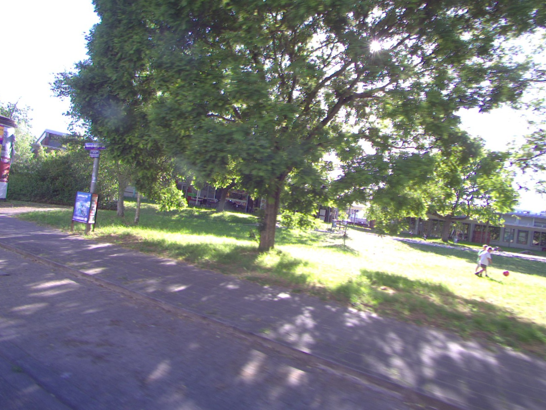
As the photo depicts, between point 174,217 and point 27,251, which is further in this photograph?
point 174,217

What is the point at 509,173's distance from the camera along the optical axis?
1000 centimetres

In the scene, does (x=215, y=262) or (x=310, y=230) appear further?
(x=310, y=230)

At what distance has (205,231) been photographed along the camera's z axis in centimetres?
1679

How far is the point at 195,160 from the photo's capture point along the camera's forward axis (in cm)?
561

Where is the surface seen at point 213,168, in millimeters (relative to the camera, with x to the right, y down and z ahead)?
(-942, -552, 5320)

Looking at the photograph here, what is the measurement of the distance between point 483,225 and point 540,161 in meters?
43.2

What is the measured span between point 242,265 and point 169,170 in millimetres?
6155

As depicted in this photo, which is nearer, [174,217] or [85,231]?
[85,231]

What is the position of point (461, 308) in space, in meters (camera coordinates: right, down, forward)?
(3.49, 1.85, 6.30)

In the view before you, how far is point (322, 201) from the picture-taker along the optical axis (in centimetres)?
847

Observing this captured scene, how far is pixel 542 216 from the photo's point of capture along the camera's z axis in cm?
4695

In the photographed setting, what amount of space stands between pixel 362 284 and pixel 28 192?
20.8m

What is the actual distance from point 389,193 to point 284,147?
6.35 feet

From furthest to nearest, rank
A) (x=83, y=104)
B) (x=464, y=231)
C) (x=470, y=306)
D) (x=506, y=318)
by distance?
(x=464, y=231), (x=83, y=104), (x=470, y=306), (x=506, y=318)

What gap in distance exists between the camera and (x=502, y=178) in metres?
10.1

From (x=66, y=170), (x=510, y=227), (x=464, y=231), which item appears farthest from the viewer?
(x=464, y=231)

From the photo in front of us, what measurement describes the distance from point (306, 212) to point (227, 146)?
5411 millimetres

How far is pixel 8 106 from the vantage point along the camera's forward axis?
39811 mm

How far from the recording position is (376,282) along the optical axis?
786 centimetres

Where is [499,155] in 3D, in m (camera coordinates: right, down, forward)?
(6.16, -1.30, 9.41)

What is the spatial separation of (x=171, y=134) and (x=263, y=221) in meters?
4.48

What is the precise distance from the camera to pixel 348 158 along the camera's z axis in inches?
241
